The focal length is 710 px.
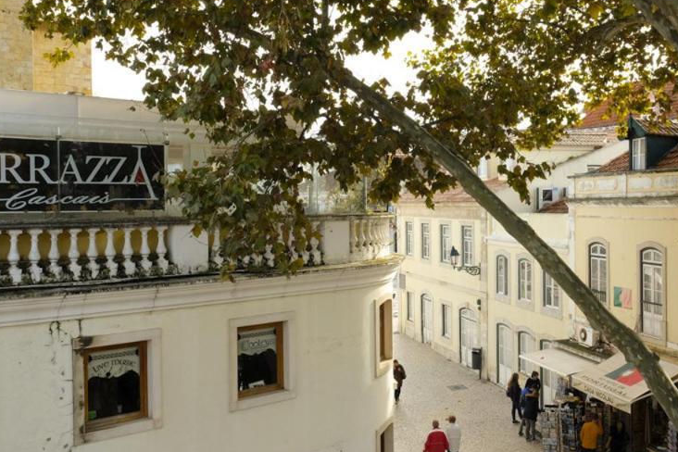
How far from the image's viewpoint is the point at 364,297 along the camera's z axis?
13530 mm

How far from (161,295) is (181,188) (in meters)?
3.09

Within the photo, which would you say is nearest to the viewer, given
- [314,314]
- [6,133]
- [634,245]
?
[6,133]

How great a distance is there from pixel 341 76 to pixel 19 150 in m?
4.92

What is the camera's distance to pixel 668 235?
16767mm

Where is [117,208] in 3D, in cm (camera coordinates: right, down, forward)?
(-331, -26, 1096)

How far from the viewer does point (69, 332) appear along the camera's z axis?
1018cm

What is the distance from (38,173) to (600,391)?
14.0 meters

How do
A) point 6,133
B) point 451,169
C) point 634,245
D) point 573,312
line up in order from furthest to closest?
1. point 573,312
2. point 634,245
3. point 6,133
4. point 451,169

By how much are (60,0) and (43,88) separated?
24.1 feet

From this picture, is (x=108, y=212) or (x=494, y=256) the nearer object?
(x=108, y=212)

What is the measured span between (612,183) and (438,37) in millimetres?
10788

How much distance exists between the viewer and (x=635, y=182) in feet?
58.2

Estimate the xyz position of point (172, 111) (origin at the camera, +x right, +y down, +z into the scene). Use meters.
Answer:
(-1.97, -1.37, 8.62)

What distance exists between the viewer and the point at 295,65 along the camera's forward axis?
7.85 m

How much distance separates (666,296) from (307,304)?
31.8 feet

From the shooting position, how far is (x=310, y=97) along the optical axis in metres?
7.89

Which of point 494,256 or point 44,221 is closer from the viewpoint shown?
point 44,221

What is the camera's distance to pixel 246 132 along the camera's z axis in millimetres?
8727

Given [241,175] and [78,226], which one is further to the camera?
[78,226]

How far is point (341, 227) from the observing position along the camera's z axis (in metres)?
13.1

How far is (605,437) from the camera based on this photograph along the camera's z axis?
1834 cm

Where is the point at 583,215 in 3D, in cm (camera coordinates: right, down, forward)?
(714, -31, 2013)
